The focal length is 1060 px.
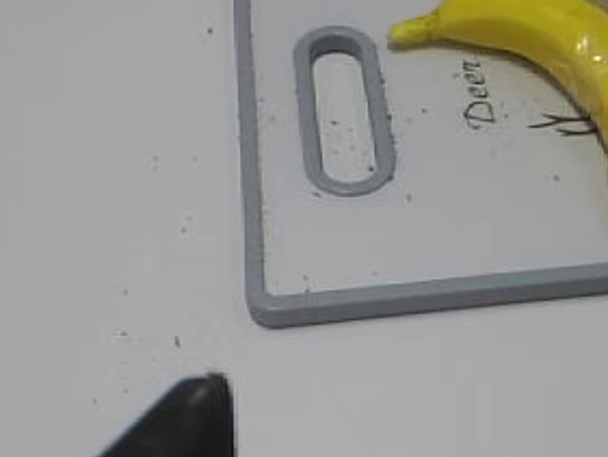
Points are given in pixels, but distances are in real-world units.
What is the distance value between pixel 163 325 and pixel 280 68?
0.14 metres

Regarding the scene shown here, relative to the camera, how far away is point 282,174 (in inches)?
17.90

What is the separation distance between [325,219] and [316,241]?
12 millimetres

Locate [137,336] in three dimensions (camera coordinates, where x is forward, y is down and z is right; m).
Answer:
(0.411, 0.040, -0.062)

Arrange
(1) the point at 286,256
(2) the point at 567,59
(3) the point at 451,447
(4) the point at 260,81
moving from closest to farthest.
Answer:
(3) the point at 451,447 → (1) the point at 286,256 → (2) the point at 567,59 → (4) the point at 260,81

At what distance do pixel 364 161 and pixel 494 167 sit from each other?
56 millimetres

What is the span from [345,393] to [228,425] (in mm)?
278

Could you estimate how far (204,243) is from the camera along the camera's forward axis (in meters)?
0.44

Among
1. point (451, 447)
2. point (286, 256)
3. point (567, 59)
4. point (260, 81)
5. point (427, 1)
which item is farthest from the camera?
point (427, 1)

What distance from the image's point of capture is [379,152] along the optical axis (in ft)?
1.50

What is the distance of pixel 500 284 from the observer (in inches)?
16.16

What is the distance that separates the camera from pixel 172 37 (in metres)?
0.52

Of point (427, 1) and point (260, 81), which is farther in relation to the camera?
point (427, 1)

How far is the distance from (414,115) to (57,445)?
0.20m

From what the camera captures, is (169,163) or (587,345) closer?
(587,345)

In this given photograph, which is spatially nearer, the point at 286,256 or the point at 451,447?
the point at 451,447

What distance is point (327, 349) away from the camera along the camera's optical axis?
0.40 metres

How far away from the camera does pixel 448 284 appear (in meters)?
0.41

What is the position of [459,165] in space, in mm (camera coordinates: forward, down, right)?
(452, -27, 67)

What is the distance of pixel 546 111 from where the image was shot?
47.0 cm

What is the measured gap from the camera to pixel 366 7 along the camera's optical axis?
0.52 metres

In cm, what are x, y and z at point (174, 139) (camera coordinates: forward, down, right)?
(47.6, -3.9, -5.7)

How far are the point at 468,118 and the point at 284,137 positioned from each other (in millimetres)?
83
